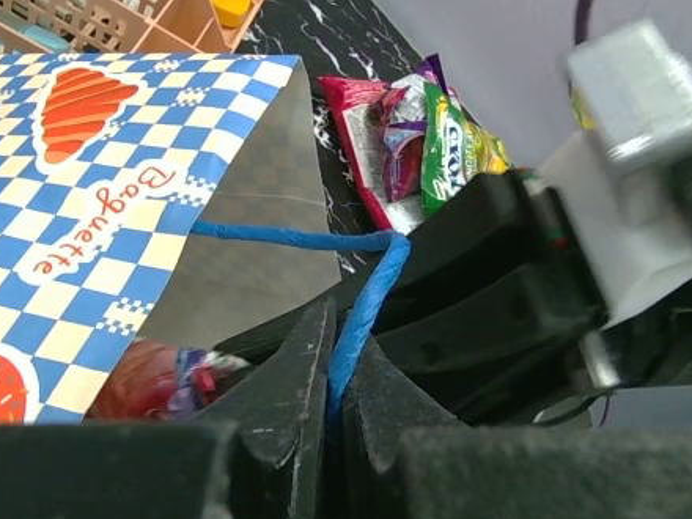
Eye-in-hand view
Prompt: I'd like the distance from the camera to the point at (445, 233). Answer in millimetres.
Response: It's about 200 mm away.

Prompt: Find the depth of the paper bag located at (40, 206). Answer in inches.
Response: The depth is 7.7 in.

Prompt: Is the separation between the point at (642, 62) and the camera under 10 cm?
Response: nope

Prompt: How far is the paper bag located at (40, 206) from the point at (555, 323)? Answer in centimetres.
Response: It comes to 16.1 cm.

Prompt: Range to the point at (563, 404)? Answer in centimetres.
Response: It's 20.3 cm away.

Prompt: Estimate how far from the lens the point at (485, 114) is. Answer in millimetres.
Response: That's 852 mm.

